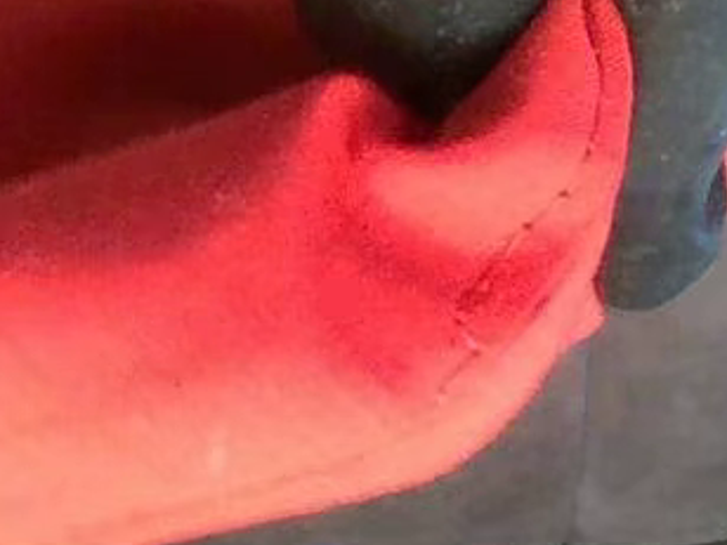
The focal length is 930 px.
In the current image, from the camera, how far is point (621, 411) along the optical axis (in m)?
0.583

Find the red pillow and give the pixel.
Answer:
(34, 303)

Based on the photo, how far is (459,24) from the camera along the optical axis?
2.27 inches

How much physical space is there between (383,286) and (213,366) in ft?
0.038

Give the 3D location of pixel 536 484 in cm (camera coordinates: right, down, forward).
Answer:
(12.4, 15.2, 65.6)

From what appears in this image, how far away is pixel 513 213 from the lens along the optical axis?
5.9 centimetres

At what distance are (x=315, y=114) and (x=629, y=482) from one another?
654mm

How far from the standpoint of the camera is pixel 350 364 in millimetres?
58

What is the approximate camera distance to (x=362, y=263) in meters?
0.059

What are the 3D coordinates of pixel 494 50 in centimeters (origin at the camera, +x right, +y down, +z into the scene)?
(0.8, -1.4, 5.9)

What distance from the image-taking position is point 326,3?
2.39 inches

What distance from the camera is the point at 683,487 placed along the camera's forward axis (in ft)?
2.184

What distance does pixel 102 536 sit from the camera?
0.064m
